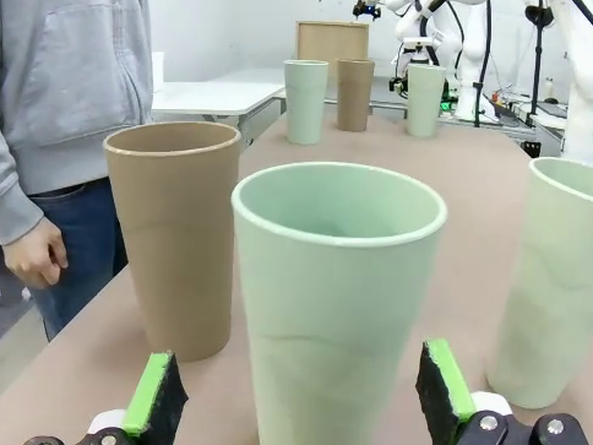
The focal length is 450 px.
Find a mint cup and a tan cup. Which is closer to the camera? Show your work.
Mint cup: pixel (328, 262), depth: about 14.4 cm
Tan cup: pixel (173, 171), depth: about 23.9 cm
Comparison: 14.4 < 23.9
Answer: mint cup
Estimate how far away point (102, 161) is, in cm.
64.9
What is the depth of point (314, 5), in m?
3.363
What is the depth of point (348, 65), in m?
0.895
